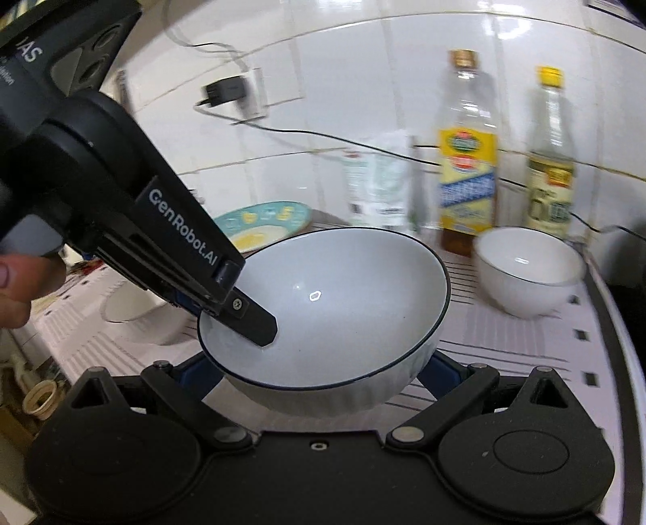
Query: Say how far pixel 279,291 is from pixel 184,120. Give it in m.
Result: Estimated: 0.582 m.
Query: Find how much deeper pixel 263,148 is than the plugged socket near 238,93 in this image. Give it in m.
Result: About 0.078 m further away.
